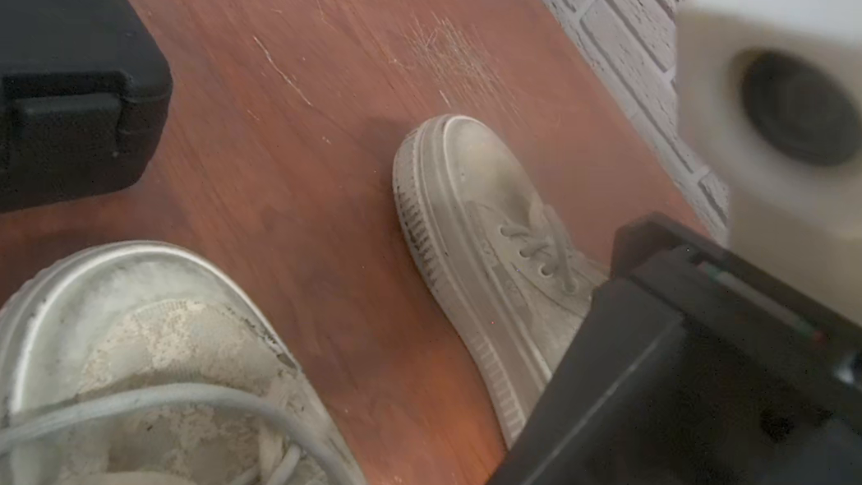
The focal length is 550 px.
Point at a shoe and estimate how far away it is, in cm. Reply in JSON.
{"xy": [509, 277], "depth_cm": 28.4}
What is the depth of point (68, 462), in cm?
13.7
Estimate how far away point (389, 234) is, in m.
0.32
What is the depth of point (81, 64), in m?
0.17
